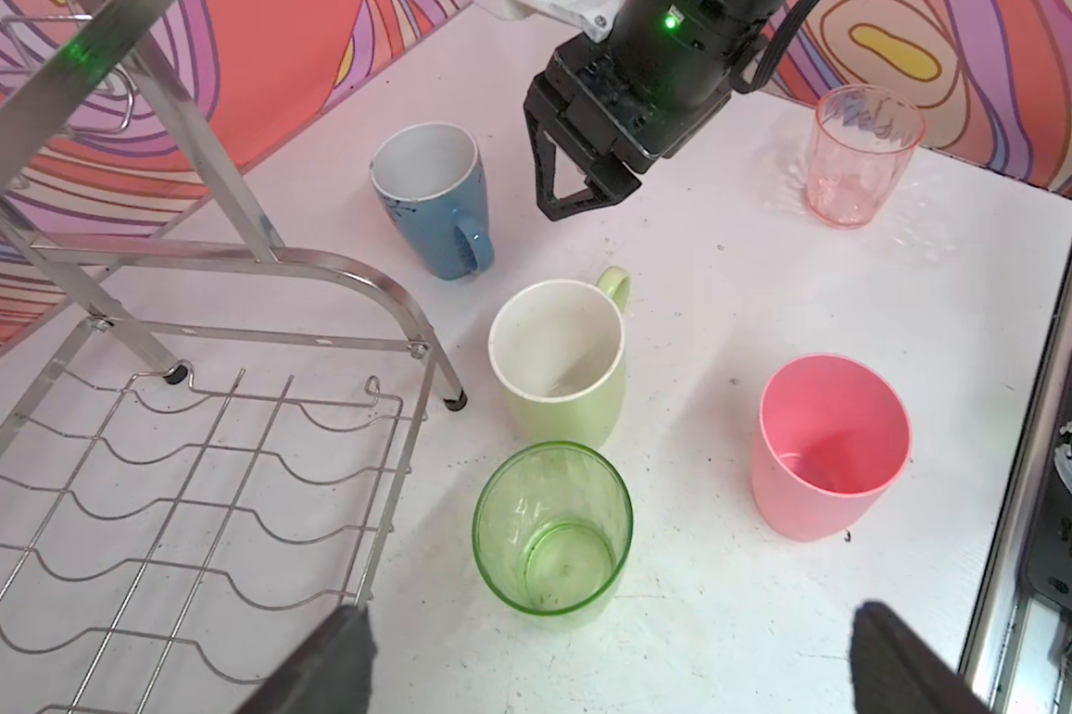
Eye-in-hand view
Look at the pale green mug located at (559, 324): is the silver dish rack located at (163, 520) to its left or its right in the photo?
left
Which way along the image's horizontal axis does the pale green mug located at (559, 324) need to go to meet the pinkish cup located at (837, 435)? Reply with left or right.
right
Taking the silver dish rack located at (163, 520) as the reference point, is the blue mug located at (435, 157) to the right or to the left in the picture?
right
